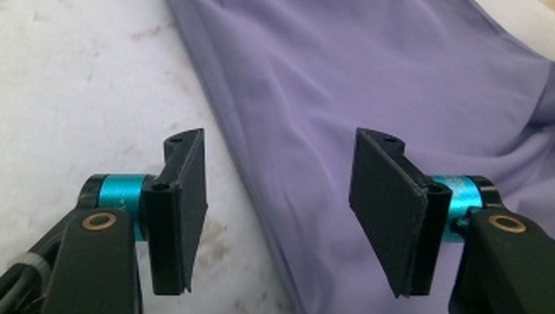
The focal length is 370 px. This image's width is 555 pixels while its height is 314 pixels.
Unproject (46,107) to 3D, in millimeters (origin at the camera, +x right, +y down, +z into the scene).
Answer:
(-80, -17, 120)

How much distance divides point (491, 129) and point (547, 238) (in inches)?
5.90

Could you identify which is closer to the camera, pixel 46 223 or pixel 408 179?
pixel 408 179

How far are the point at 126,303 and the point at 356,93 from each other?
0.153m

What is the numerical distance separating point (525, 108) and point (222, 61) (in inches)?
6.89

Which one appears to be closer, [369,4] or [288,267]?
[288,267]

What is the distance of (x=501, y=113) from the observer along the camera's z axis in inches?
8.30

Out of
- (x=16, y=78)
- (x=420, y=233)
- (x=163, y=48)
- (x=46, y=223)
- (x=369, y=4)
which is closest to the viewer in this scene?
(x=420, y=233)

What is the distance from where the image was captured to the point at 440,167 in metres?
0.172

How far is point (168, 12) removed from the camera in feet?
0.552

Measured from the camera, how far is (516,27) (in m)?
0.309

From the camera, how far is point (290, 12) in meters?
0.187

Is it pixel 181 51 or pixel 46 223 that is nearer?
pixel 46 223

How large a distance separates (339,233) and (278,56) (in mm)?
89

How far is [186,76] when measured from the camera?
0.493 ft

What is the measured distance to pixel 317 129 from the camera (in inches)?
6.01

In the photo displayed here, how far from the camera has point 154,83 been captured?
0.143m

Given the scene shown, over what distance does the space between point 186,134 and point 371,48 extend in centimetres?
14.2

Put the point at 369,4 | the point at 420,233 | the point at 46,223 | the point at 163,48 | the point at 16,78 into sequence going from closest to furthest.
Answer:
the point at 420,233, the point at 46,223, the point at 16,78, the point at 163,48, the point at 369,4

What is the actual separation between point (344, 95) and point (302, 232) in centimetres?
8.9

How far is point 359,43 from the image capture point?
0.201 m

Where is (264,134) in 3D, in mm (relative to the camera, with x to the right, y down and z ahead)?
(-5, -8, 130)

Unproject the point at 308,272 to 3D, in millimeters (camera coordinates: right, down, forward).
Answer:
(8, 32, 102)
